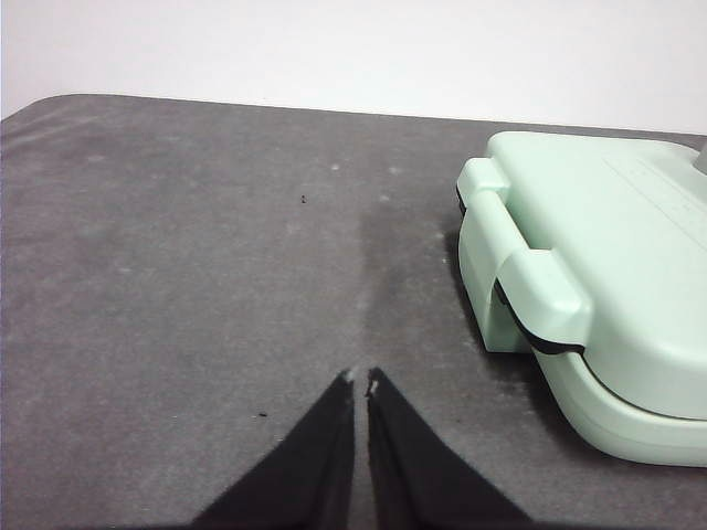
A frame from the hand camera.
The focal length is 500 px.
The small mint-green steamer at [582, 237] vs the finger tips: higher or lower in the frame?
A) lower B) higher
B) higher
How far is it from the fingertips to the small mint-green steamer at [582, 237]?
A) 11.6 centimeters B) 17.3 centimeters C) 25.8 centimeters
B) 17.3 centimeters
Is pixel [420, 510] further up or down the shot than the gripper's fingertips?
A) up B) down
B) down
